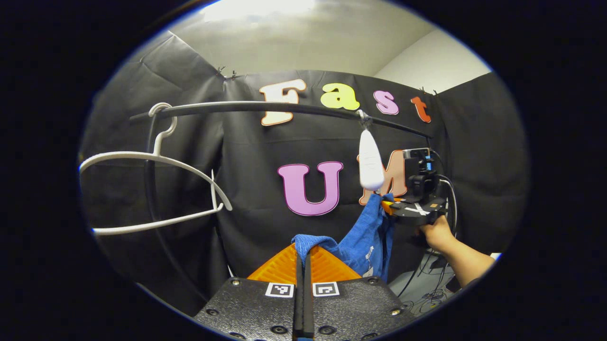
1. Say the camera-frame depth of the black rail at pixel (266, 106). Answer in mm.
189
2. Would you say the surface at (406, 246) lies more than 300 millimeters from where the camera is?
Yes.
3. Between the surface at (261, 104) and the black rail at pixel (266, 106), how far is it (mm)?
8
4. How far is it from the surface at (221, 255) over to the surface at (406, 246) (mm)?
1026
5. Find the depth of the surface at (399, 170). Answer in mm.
703
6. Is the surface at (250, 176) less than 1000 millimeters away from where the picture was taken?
Yes.
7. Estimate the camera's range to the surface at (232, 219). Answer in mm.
629
